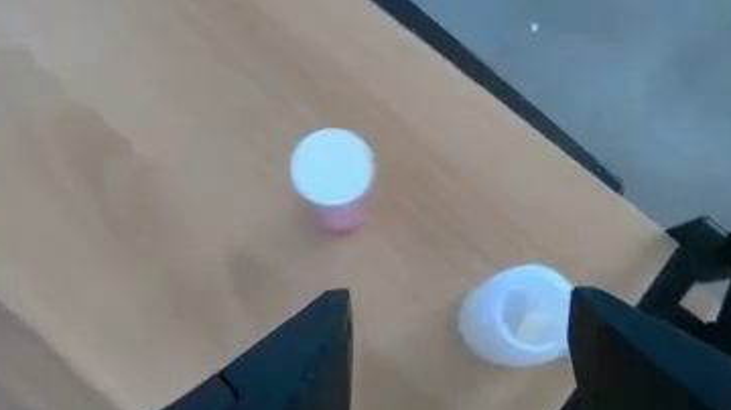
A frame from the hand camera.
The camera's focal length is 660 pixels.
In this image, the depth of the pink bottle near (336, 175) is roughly 0.213 m.
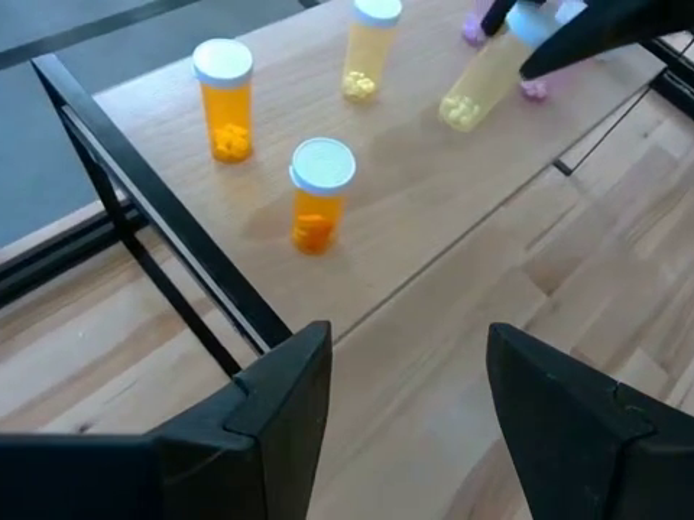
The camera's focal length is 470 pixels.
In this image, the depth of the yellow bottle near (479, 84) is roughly 0.274 m.
